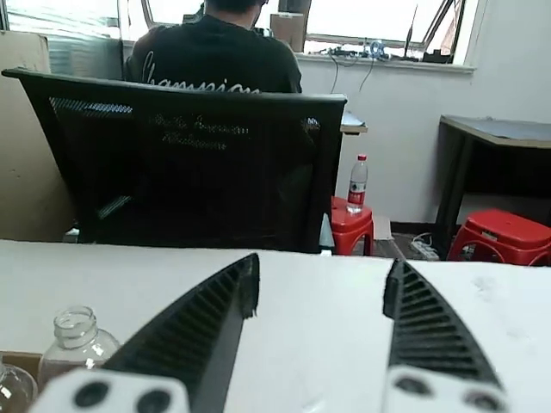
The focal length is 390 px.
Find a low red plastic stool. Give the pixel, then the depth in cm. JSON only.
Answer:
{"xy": [351, 225], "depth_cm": 145.8}

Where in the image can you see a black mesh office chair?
(207, 164)

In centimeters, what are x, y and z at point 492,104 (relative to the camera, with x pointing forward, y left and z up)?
(210.4, -113.2, 55.2)

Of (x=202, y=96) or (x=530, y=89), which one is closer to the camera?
(x=202, y=96)

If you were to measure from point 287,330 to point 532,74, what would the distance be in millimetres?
2274

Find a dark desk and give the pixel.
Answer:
(504, 132)

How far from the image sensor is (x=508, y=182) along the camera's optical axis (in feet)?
6.565

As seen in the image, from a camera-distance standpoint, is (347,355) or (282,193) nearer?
(347,355)

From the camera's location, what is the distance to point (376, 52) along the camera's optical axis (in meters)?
2.067

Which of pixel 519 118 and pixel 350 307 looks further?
pixel 519 118

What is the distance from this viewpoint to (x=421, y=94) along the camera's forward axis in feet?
6.795

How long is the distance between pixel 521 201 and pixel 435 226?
17.37 inches

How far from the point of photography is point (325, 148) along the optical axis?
2.279ft

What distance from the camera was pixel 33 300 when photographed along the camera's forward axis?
1.522 ft

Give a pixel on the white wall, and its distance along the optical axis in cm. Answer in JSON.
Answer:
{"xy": [516, 51], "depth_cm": 202.4}

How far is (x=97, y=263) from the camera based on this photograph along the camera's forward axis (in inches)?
20.84

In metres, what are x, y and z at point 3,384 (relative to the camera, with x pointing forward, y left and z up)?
(0.237, 0.172, -0.109)

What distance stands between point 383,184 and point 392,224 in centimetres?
24.4

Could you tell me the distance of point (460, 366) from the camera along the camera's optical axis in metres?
0.081

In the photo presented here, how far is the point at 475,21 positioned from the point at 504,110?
0.494 m

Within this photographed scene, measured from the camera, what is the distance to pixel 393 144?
84.01 inches
